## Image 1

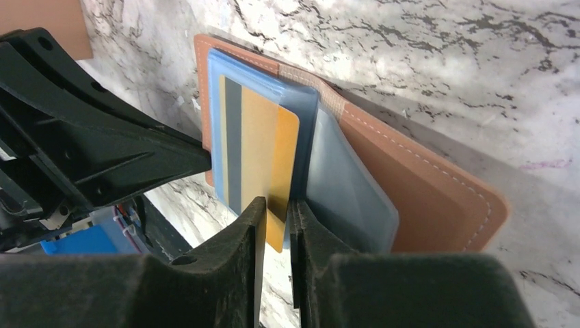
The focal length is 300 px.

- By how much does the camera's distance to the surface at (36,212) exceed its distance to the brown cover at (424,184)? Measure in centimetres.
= 6.3
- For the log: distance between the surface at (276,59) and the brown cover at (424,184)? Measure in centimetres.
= 8.2
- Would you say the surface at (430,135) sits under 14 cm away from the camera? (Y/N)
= Y
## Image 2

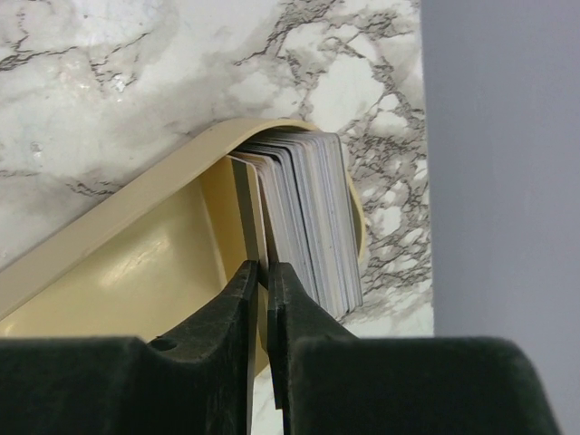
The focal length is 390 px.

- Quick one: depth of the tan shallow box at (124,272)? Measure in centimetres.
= 17.6
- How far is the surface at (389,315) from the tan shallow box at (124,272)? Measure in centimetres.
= 20.9
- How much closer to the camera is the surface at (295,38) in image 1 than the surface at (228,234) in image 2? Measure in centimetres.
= 5.6
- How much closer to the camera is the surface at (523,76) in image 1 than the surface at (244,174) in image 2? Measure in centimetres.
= 6.6
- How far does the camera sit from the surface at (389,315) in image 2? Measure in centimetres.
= 30.8
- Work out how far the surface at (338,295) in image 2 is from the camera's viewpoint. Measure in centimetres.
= 16.6
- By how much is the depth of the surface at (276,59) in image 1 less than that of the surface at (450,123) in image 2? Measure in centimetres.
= 16.0
